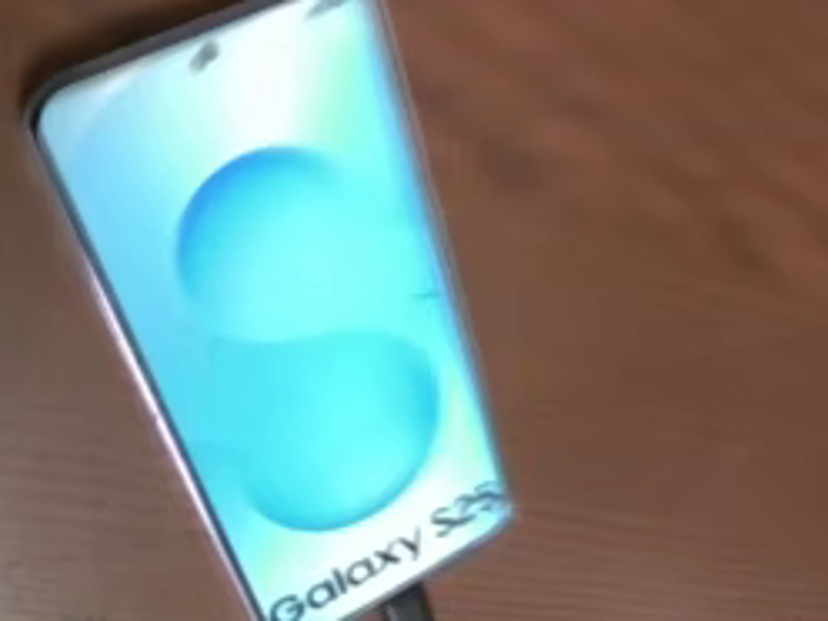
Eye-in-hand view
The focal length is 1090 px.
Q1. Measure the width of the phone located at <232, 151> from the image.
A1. 7.0 centimetres.

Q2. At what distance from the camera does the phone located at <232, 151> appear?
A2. 21.0 centimetres.

